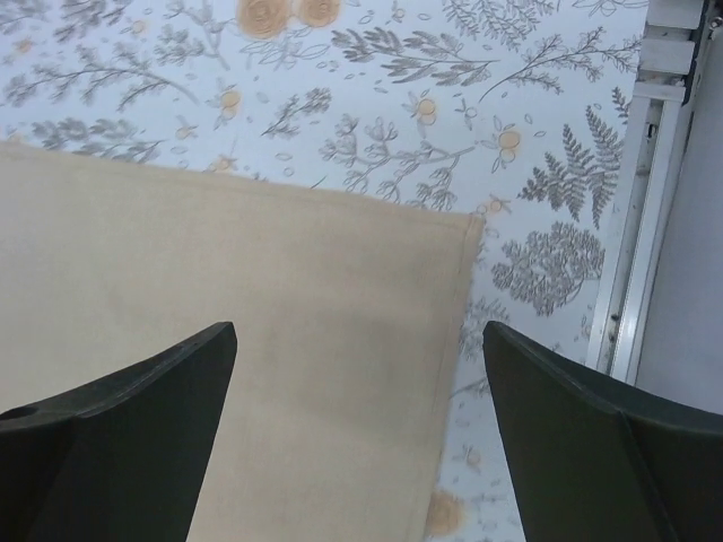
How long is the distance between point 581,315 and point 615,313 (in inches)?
1.44

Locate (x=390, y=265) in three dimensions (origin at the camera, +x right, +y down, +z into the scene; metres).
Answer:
(0.019, -0.007, 0.294)

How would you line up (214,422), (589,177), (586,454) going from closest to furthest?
(586,454) → (214,422) → (589,177)

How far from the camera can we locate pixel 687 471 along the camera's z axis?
2.20 inches

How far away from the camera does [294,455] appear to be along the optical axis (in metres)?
0.30

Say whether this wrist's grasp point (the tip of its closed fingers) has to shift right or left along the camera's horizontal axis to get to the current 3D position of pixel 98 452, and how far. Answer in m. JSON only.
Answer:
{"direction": "left", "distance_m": 0.043}

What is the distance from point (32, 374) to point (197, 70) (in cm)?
25.8

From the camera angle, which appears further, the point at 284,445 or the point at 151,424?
the point at 284,445

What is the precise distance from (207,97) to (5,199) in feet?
0.59

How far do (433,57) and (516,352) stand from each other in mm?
241

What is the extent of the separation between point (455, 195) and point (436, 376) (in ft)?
0.39

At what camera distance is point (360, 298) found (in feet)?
0.97

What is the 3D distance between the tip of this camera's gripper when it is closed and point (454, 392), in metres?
0.16

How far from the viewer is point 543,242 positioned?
28.0 cm

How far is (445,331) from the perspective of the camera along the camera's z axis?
0.943 feet

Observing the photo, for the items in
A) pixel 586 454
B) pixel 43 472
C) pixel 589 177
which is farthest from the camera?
pixel 589 177

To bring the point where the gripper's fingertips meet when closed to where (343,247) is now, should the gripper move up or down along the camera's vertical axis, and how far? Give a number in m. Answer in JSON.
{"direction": "up", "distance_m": 0.038}

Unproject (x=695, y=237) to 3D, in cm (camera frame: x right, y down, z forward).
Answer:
(20.4, -2.3, 26.8)

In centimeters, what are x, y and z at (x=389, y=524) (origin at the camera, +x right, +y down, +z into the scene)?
(1.8, 16.4, 29.0)

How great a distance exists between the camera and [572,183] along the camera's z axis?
27.8 centimetres

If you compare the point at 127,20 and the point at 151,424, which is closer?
the point at 151,424

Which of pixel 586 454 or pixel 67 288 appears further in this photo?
pixel 67 288

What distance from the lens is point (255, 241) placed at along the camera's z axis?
0.31 metres

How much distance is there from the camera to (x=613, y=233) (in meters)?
0.29

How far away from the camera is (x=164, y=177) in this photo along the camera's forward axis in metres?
0.32

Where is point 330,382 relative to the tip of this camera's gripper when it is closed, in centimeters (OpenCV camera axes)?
(-2.0, 5.2, 14.8)

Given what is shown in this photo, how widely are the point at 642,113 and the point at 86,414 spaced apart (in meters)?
0.34
